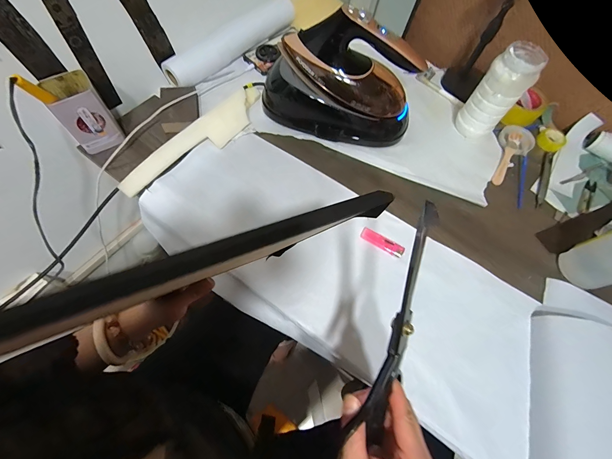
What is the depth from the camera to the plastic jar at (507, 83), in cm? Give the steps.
Edges: (539, 46), (459, 133)
Physical size parallel to the image plane ≈ 23.1 cm
Size in the image = sqrt((539 - 459)^2 + (133 - 46)^2) = 118 px
Focal length ≈ 290 px
Depth = focal length * physical size / size in the image = 290 * 23.1 / 118 = 56.8 cm
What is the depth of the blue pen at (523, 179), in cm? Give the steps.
Edges: (524, 155), (519, 209)
Physical size parallel to the image plane ≈ 11.0 cm
Size in the image = sqrt((524 - 519)^2 + (209 - 155)^2) = 54 px
Depth = focal length * physical size / size in the image = 290 * 11.0 / 54 = 59.1 cm
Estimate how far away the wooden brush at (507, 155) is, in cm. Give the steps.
Edges: (517, 131), (497, 186)
Physical size parallel to the image plane ≈ 12.1 cm
Size in the image = sqrt((517 - 497)^2 + (186 - 131)^2) = 59 px
Depth = focal length * physical size / size in the image = 290 * 12.1 / 59 = 59.5 cm
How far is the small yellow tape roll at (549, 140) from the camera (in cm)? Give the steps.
Edges: (536, 140), (566, 140)
Physical size parallel to the image plane ≈ 6.7 cm
Size in the image = 566 - 536 = 30 px
Depth = focal length * physical size / size in the image = 290 * 6.7 / 30 = 64.8 cm
